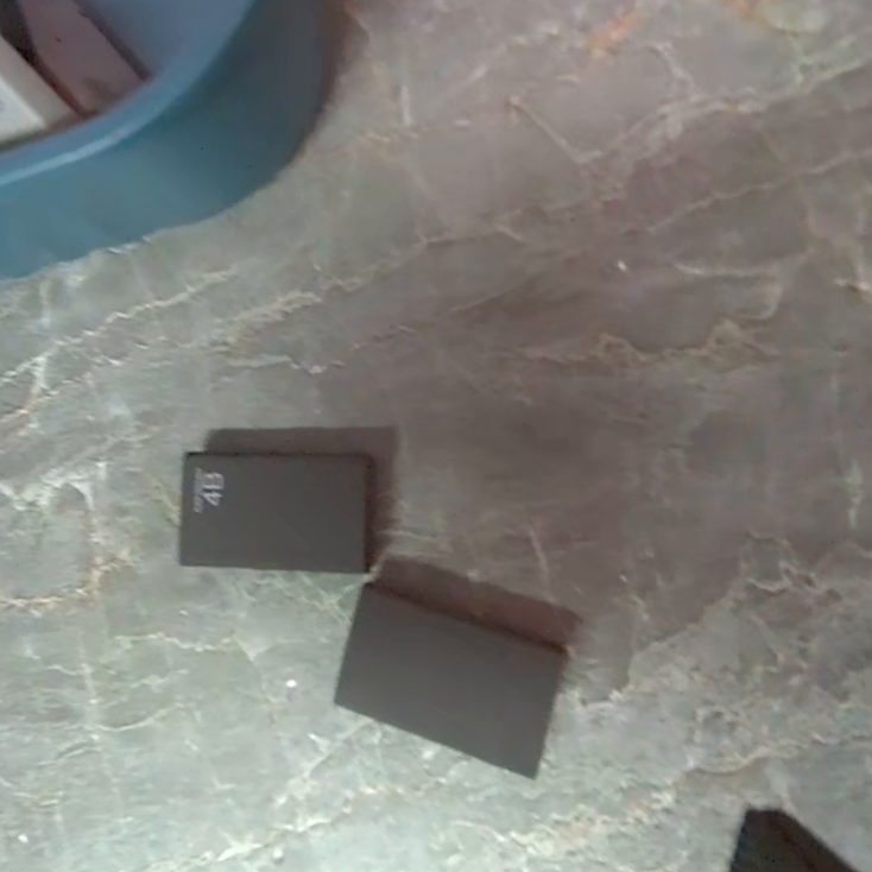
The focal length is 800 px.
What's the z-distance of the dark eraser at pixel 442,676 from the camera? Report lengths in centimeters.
Close to 16.8 cm.
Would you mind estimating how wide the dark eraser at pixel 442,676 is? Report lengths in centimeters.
The dark eraser at pixel 442,676: about 2.4 cm.
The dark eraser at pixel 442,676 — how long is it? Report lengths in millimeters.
close to 44 mm
